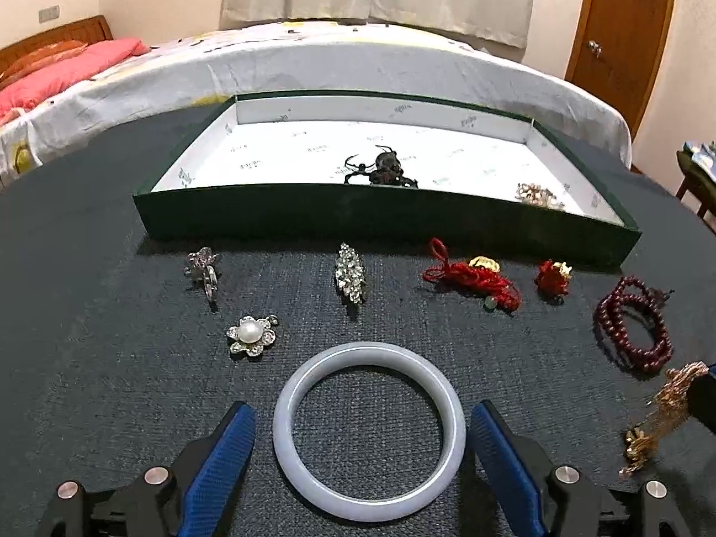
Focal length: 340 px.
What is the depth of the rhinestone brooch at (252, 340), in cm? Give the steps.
Real span ≈ 1.7 cm
Endpoints: (252, 316), (253, 356)
Span in pixels = √((253 - 252)² + (356 - 316)²) = 40 px
Distance from the camera = focal length × real span / span in pixels = 340 × 1.7 / 40 = 14.4 cm
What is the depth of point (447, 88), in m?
0.466
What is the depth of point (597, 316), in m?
0.163
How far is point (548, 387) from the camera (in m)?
0.136
